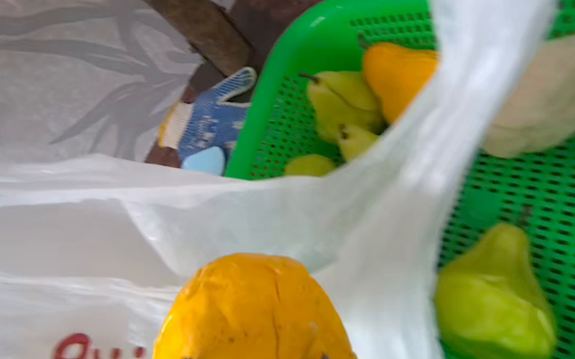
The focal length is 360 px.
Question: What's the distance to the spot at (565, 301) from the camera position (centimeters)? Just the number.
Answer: 26.4

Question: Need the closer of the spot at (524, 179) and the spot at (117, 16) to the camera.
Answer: spot at (524, 179)

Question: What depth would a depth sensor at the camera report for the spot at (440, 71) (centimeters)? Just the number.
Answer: 15.6

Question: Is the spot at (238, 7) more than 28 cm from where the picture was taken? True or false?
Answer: True

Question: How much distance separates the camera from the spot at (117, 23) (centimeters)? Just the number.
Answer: 52.3

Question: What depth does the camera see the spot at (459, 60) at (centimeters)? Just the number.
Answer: 15.1

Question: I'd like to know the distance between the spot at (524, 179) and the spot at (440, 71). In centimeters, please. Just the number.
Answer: 18.8

